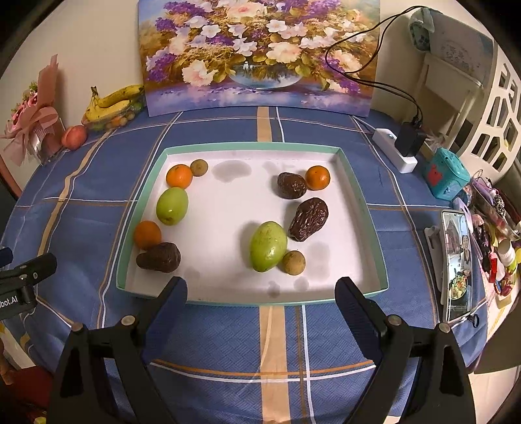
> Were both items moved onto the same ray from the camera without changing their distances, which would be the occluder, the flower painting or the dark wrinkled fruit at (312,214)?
The dark wrinkled fruit.
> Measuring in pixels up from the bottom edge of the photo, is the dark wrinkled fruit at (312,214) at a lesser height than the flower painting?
Yes.
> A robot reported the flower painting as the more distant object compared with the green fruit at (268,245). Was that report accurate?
Yes.
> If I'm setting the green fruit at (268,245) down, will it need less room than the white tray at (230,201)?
Yes.
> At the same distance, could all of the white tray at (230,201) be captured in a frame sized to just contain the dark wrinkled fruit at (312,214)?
No.
